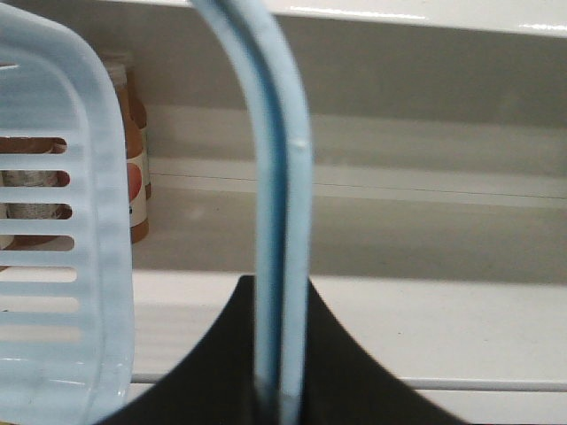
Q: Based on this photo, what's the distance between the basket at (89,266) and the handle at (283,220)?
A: About 17.2 cm
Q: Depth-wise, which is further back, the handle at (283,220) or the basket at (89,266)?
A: The basket
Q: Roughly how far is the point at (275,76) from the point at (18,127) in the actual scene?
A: About 16.9 cm
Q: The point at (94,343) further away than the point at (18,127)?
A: Yes
